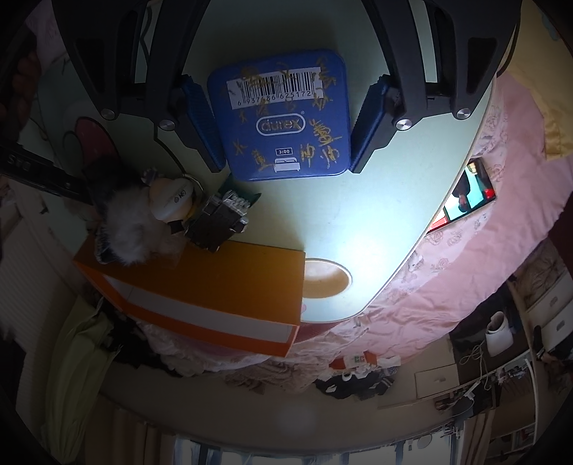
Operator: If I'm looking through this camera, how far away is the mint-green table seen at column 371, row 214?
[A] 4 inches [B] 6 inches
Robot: B
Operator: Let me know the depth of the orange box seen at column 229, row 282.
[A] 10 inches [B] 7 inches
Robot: B
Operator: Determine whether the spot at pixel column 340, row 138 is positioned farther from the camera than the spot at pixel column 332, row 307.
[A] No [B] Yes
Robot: A
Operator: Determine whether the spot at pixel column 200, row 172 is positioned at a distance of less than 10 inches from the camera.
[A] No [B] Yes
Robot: B
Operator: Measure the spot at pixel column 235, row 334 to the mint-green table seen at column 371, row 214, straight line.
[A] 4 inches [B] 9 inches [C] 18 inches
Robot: B
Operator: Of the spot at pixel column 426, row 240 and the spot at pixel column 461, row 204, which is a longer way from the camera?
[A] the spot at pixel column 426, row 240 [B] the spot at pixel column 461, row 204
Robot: A
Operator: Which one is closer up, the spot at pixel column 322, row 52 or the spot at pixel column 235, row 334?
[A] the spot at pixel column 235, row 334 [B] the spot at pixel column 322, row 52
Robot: B
